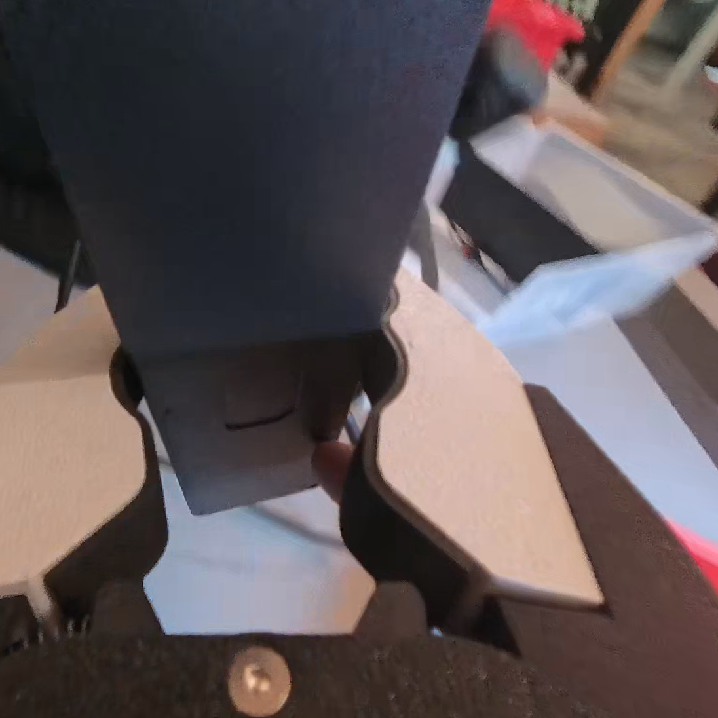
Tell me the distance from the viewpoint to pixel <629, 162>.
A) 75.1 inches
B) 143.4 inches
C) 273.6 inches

B)

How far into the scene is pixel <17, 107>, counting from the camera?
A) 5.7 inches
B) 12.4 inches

B)

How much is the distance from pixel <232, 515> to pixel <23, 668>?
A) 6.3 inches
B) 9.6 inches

B)

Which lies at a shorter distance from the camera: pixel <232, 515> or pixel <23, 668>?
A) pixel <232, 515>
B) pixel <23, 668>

B)

